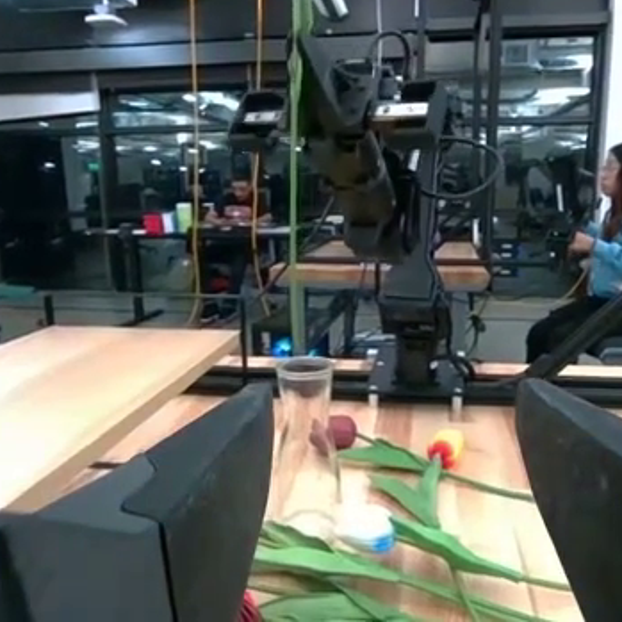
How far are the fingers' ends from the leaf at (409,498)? Something like 17.0 in.
